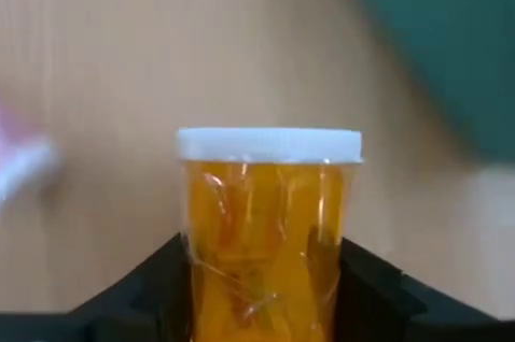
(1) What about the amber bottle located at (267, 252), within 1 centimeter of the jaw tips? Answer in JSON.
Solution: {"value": false}
